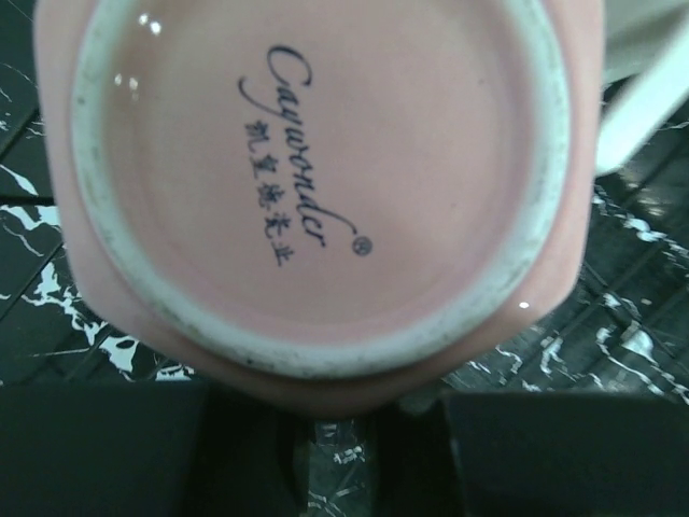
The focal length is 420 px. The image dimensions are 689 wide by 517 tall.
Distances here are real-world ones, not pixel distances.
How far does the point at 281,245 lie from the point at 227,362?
19mm

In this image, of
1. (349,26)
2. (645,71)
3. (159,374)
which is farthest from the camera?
(159,374)

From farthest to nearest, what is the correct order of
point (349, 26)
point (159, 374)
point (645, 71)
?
point (159, 374) > point (645, 71) > point (349, 26)

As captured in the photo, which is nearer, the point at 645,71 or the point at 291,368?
the point at 291,368

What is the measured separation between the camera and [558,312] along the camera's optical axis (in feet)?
0.739

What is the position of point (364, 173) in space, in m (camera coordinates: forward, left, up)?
(0.059, -0.003, 0.012)

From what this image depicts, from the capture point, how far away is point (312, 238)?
0.194 ft

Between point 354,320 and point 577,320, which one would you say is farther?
point 577,320

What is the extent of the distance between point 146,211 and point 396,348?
4.0 cm

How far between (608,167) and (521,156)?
3.62 inches

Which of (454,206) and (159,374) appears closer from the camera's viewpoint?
(454,206)

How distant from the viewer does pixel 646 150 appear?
210 millimetres

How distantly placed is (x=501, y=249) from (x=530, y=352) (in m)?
0.193

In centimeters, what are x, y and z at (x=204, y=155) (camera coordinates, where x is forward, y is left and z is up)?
(5.7, 2.0, 1.5)

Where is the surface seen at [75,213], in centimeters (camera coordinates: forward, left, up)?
(5.6, 3.7, 0.7)

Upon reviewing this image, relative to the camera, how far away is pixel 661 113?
0.377 feet

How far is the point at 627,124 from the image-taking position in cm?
12.0

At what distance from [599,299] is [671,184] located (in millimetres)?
69

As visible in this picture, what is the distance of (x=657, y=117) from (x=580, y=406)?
117 millimetres

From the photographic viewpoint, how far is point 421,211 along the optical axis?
60mm

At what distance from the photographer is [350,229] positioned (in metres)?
0.059

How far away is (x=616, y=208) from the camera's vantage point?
0.215m

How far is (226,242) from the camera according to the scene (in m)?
0.059
